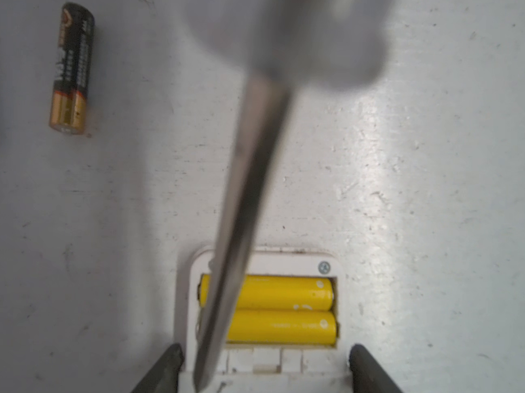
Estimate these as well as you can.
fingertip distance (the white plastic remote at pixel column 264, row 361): 1.1 centimetres
